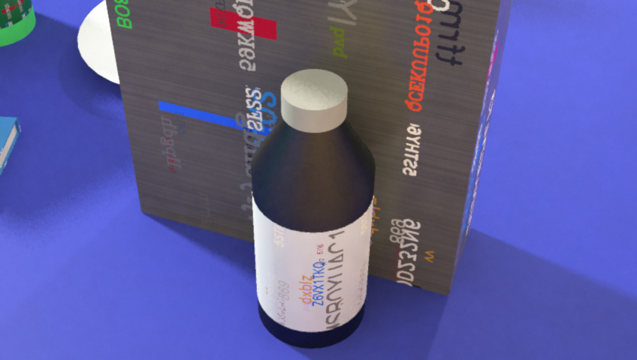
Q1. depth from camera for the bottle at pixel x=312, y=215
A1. Depth: 42.6cm.

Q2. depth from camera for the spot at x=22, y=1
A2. Depth: 68.9cm.

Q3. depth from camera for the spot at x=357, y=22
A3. Depth: 42.1cm.

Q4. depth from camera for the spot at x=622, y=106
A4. Depth: 65.3cm.

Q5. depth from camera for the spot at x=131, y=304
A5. Depth: 51.8cm.

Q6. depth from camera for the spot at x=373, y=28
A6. Depth: 42.0cm.

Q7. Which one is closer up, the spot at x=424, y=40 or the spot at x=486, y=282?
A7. The spot at x=424, y=40 sits closer.

